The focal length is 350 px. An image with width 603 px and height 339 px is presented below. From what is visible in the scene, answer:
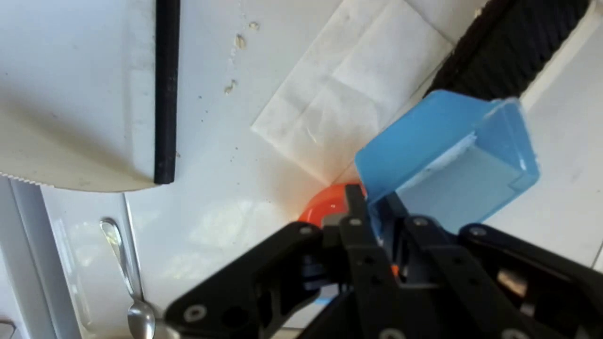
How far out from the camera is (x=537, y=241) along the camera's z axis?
0.36 meters

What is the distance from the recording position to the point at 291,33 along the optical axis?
29.2 cm

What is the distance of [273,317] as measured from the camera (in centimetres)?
10.4

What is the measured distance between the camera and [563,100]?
306mm

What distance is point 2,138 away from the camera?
11.83 inches

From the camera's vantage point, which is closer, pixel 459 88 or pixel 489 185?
pixel 489 185

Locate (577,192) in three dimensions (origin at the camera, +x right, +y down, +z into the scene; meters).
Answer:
(0.267, 0.021, 0.339)

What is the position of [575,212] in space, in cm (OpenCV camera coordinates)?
(27.3, 4.2, 34.8)

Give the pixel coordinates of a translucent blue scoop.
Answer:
(434, 137)

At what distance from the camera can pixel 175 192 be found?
355mm

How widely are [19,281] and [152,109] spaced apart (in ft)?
0.99

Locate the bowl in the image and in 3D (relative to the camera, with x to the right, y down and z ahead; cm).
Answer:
(327, 203), at (2.1, 3.0, 31.8)

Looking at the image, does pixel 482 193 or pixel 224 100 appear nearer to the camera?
pixel 482 193

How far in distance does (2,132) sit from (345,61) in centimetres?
30.7

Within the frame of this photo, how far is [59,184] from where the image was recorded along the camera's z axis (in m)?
0.30

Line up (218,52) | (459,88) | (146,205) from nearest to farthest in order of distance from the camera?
(459,88) < (218,52) < (146,205)

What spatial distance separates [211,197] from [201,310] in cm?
27.9

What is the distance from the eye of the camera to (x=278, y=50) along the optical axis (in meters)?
0.30

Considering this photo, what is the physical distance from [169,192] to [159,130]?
6.7 cm
